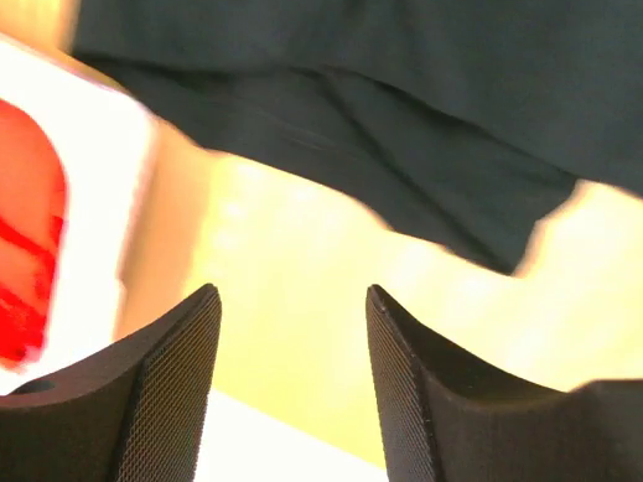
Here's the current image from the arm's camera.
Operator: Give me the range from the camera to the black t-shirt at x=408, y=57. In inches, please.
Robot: I'd estimate 8.3 inches.
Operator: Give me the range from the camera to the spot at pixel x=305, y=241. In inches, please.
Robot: I'd estimate 10.5 inches.
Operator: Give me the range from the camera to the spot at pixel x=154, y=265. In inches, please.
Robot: I'd estimate 11.5 inches.
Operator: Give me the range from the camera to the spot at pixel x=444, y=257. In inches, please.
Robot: I'd estimate 10.1 inches.
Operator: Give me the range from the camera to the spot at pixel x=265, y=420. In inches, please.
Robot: I'd estimate 13.0 inches.
